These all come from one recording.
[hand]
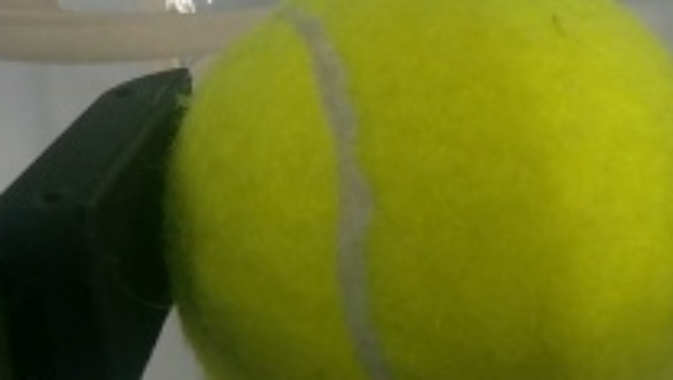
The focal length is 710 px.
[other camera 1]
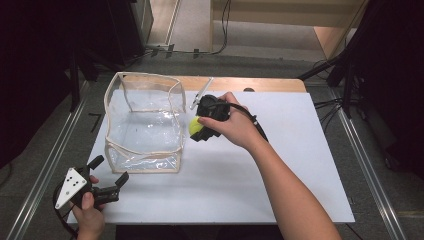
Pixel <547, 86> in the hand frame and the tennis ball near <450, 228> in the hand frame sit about 0.7 inches from each other.
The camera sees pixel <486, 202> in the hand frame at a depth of 2.6 inches.
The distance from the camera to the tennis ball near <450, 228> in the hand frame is 2.6 inches.
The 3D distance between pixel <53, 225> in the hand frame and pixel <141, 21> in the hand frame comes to 3.1 inches.
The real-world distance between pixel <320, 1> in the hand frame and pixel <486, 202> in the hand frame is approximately 1.2 inches.
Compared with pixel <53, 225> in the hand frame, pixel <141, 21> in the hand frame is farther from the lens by 2.7 inches.
